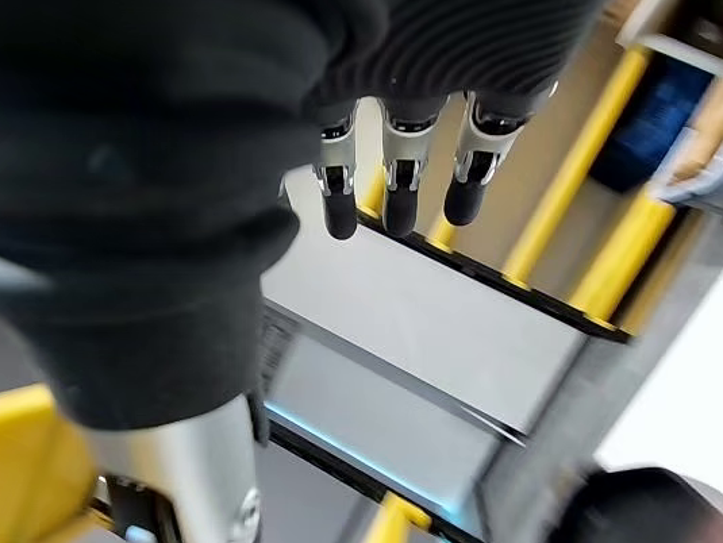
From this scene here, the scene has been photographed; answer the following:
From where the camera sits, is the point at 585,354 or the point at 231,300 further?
the point at 585,354

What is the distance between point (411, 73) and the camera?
66mm

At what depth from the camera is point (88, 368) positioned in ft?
0.19

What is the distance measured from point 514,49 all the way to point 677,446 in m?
0.20

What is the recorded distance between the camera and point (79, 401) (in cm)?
6.1

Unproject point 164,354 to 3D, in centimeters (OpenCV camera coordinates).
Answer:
(-2.9, 1.2, 5.9)

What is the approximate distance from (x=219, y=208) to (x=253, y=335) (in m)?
0.02

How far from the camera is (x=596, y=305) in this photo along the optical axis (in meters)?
1.42

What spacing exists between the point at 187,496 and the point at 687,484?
0.18 meters

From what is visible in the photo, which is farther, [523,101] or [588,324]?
[588,324]

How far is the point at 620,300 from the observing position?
1423 millimetres

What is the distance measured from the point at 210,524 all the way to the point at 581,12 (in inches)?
5.07

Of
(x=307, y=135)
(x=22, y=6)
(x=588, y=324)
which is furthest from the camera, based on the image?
(x=588, y=324)

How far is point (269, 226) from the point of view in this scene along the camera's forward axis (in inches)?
2.22

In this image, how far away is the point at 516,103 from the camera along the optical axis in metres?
0.09

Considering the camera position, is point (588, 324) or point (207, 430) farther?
point (588, 324)

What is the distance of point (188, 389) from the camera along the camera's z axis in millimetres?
63

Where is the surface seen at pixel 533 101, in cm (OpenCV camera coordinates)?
(3.6, -3.6, 8.8)

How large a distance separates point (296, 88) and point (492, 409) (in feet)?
6.45

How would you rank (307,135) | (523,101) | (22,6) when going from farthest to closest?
(523,101), (307,135), (22,6)

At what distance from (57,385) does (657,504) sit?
0.21 metres

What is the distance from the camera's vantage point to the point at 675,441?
18.1cm

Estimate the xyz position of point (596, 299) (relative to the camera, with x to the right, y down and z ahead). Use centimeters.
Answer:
(83.7, 9.9, 141.8)
